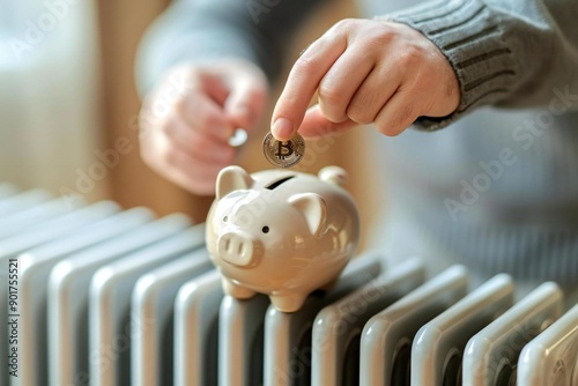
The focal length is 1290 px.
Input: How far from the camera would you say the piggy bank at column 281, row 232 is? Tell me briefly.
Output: Around 34.3 inches.
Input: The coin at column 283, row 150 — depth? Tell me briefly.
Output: Maybe 34.3 inches.
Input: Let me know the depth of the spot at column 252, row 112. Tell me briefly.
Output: 42.9 inches or so.
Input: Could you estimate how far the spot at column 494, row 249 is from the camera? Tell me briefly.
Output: 45.2 inches from the camera.
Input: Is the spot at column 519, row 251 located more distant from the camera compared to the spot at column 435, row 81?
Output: yes
